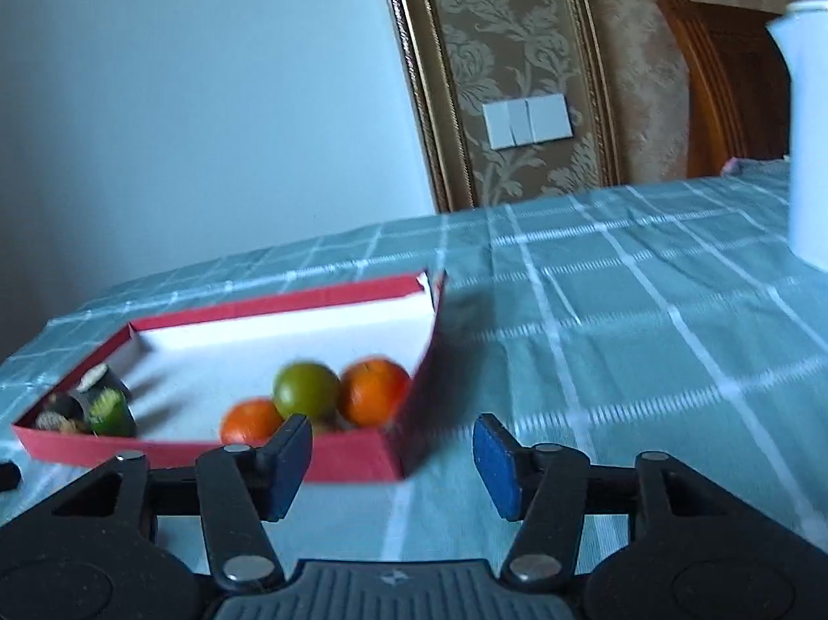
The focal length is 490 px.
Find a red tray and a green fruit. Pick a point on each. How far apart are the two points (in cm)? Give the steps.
Red tray: at (359, 457), depth ≈ 21.9 cm
Green fruit: at (307, 392), depth ≈ 23.9 cm
Offset in the image plane ≈ 3.9 cm
Depth offset = 23.9 − 21.9 = 2.0 cm
Straight-line distance = √(offset in the image plane² + depth offset²) = √(3.9² + 2.0²) = 4.4 cm
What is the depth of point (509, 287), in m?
0.407
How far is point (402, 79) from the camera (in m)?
0.869
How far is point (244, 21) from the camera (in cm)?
79.3
